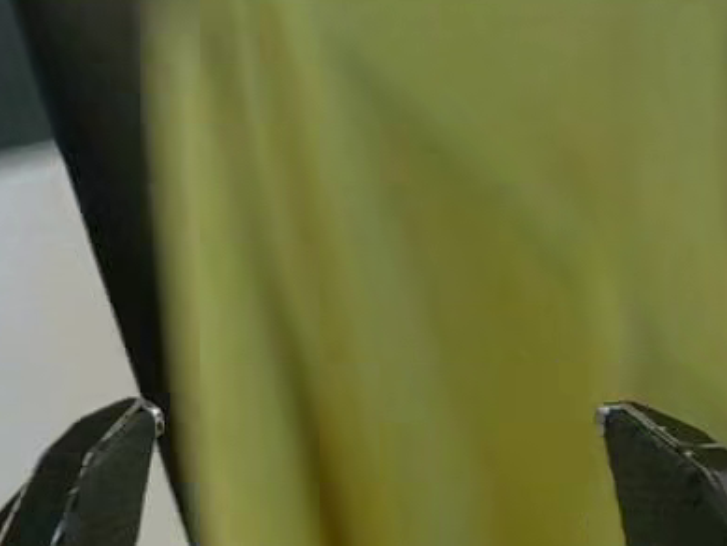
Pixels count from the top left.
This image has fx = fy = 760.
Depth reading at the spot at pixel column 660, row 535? ~9 centimetres.
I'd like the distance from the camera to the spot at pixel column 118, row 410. ~9 centimetres.
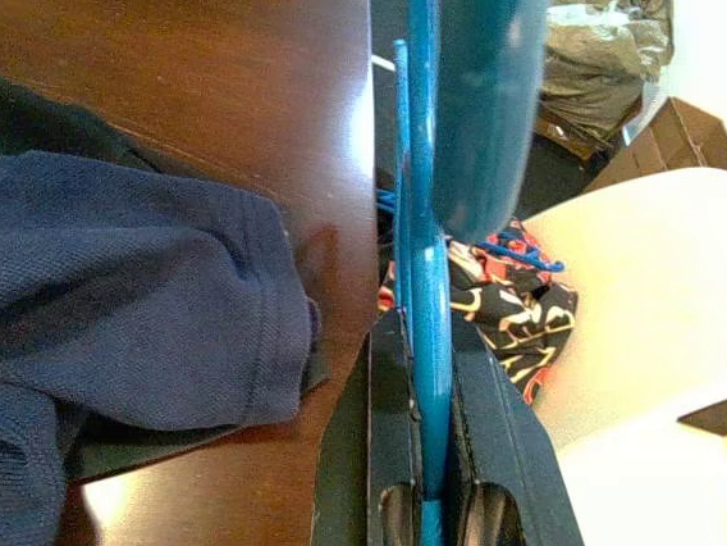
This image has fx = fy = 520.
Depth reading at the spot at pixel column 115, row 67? ~29 centimetres.
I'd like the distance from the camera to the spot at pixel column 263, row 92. ~32 centimetres.
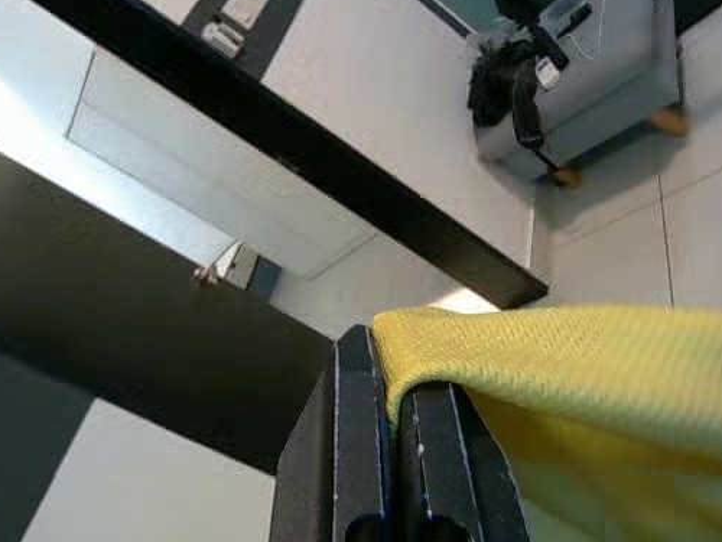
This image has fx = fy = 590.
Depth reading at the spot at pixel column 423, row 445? ~7 centimetres.
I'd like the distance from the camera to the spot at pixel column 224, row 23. ~135 centimetres.
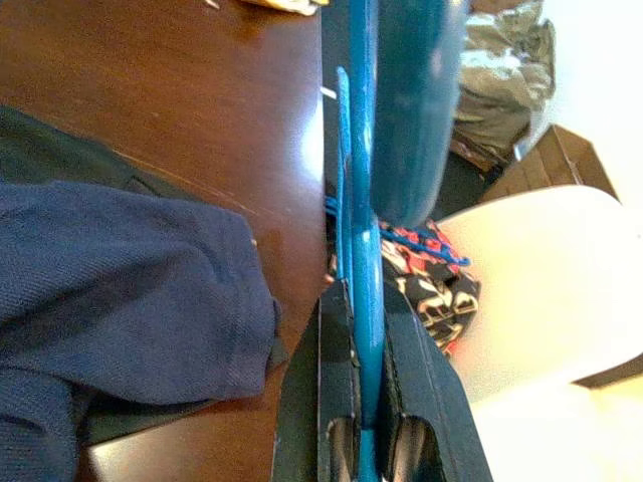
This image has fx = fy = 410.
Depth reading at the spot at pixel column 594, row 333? ~34 centimetres.
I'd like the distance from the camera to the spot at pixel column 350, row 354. ~8 centimetres.
